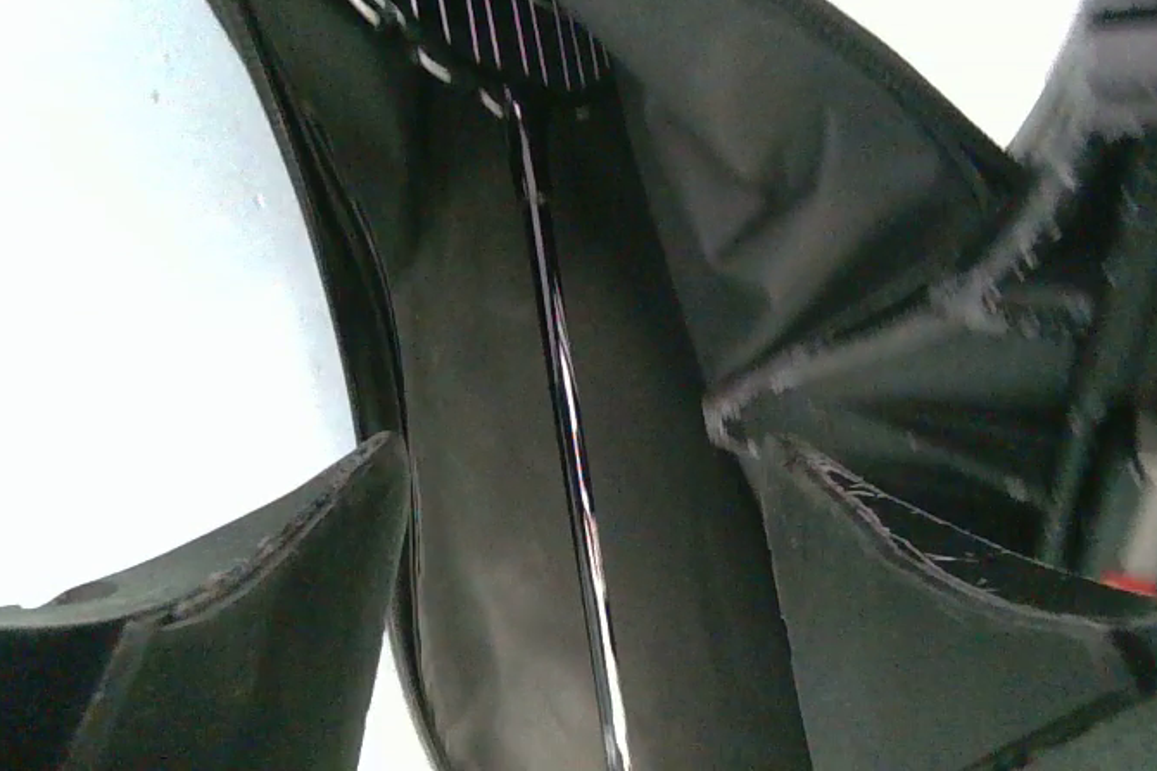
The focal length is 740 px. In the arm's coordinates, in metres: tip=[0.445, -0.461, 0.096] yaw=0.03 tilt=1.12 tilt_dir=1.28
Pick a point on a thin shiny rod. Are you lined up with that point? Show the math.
Thin shiny rod: at (525, 140)
Going straight down, the gripper lands at: (446, 453)
Offset right in the picture: about 0.020 m
Offset up in the picture: about 0.095 m
Picture right, in the arm's axes = (cos(yaw), sin(yaw)) = (cos(0.03), sin(0.03)) = (1.000, 0.030)
Picture up, in the arm's axes = (-sin(yaw), cos(yaw)) = (-0.030, 1.000)
Move = offset right * picture right + offset up * picture up = 0.020 * (1.000, 0.030) + 0.095 * (-0.030, 1.000) = (0.017, 0.096) m
New position = tip + move = (0.445, -0.461) + (0.017, 0.096) = (0.462, -0.365) m
Distance to move = sqrt(0.017^2 + 0.096^2) = 0.097 m
Lined up (within 0.02 m)? 0.097 >= 0.02, so no
